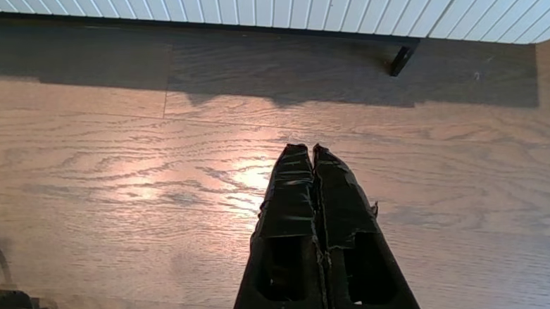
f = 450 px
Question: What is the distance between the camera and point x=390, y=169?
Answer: I'd estimate 65.4 cm.

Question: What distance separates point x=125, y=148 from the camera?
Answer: It's about 65.4 cm away.

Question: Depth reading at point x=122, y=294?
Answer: About 60.2 cm from the camera.

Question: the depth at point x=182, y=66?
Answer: Its depth is about 69.0 cm.

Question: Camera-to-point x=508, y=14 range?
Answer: 52.4 cm or so.

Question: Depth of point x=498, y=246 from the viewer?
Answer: Point x=498, y=246 sits about 62.9 cm away.

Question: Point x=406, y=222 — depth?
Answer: Maybe 63.4 cm.

